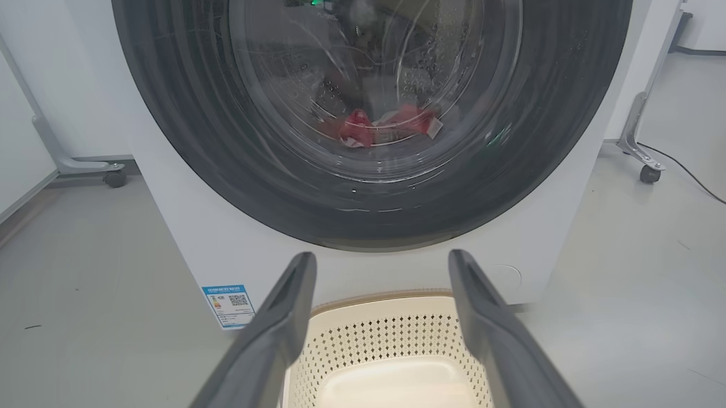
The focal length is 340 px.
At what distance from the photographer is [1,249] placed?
794 millimetres

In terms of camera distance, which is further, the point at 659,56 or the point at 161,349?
the point at 659,56

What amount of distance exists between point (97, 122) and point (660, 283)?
1.429 metres

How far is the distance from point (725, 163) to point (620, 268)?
80.6 centimetres

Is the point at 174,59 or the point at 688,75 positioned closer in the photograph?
the point at 174,59

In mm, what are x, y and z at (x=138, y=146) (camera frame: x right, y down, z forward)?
(-246, -63, 378)

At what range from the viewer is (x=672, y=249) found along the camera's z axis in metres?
0.737

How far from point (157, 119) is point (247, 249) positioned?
0.208 metres

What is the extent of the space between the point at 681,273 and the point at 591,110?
1.964ft

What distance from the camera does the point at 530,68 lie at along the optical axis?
13.40 inches

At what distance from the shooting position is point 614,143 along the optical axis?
1.090 metres

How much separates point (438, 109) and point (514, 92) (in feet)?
0.337

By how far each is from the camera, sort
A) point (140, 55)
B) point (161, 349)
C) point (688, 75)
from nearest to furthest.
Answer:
point (140, 55) → point (161, 349) → point (688, 75)

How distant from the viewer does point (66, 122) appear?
3.149ft

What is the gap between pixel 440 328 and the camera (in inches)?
19.53

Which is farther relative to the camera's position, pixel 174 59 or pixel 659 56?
pixel 659 56

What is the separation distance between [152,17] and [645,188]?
3.886 ft

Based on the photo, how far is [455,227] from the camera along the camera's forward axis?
41.7 centimetres

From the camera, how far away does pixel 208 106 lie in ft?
1.131

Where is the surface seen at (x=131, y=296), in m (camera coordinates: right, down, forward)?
(-0.446, 0.179, 0.666)

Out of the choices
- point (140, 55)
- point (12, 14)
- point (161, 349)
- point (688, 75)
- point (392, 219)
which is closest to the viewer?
point (140, 55)

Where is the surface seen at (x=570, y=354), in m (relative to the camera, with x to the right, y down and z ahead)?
(0.332, 0.243, 0.537)

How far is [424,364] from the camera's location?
1.684 ft
